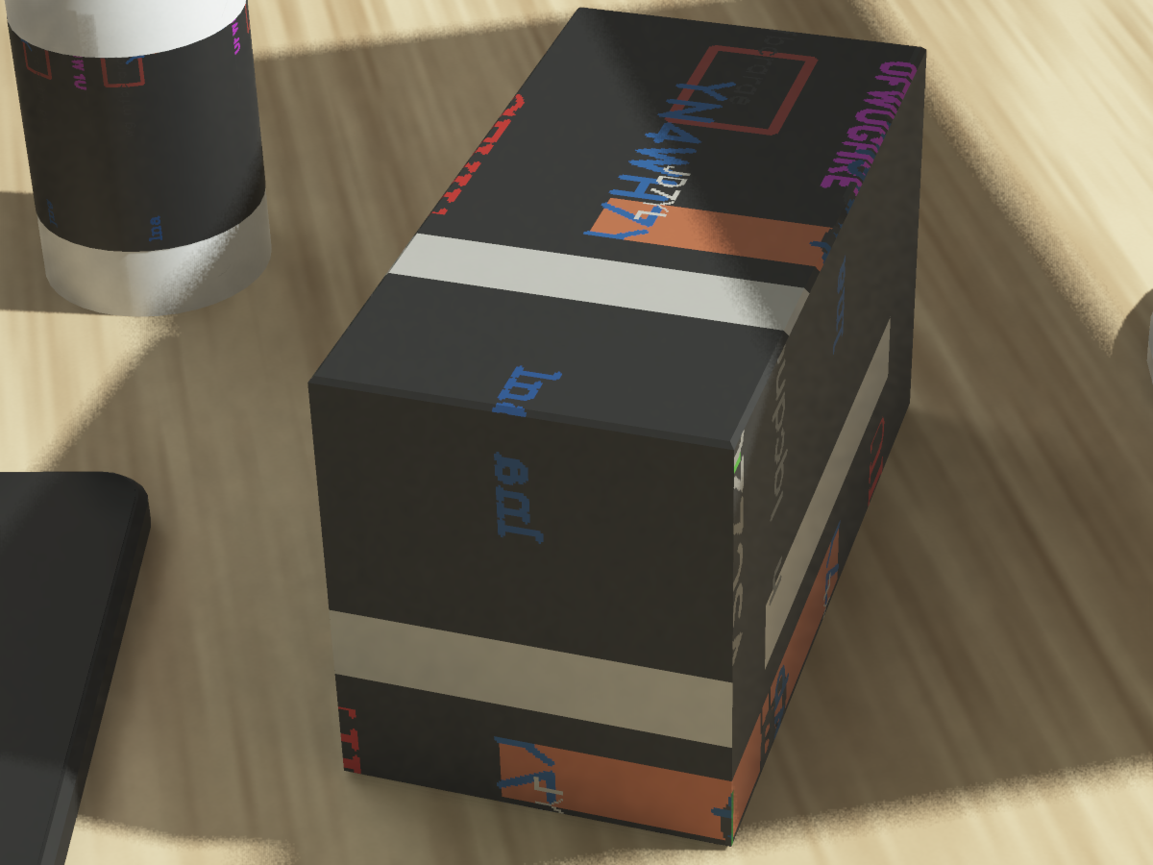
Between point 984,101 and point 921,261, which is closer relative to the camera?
point 921,261

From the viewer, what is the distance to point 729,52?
0.491 m

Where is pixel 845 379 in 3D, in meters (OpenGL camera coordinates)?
(0.044, 0.009, -0.465)

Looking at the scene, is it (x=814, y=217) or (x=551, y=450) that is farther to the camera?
(x=814, y=217)

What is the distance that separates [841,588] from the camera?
48.7 cm

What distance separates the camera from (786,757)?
1.480 feet

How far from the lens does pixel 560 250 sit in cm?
43.7

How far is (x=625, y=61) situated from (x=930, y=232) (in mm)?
119

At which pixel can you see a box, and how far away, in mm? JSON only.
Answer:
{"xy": [623, 420], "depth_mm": 397}

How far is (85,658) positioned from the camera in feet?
1.520

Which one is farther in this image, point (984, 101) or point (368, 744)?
point (984, 101)

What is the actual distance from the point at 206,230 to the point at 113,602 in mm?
108

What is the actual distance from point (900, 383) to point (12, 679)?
169mm

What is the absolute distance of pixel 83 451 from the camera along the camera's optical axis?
52.8 cm

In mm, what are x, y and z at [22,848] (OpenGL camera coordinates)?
(-83, -62, -426)

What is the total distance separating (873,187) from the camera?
0.463m

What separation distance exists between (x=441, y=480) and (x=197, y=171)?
0.531 ft

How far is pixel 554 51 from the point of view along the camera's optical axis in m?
0.493
